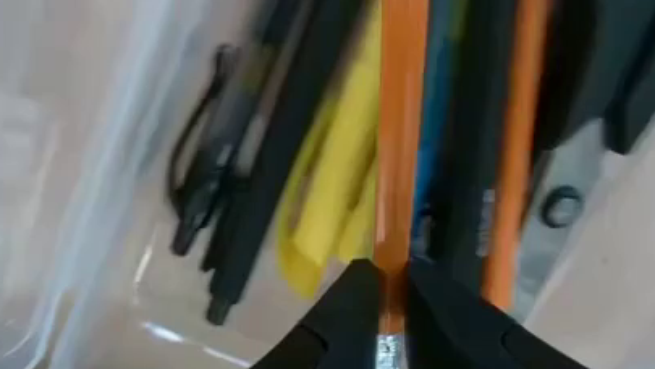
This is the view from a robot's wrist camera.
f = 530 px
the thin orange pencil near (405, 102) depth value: 85 mm
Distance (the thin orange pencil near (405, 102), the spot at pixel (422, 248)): 50 mm
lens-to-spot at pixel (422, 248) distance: 125 mm
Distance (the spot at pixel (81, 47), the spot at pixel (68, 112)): 17 mm
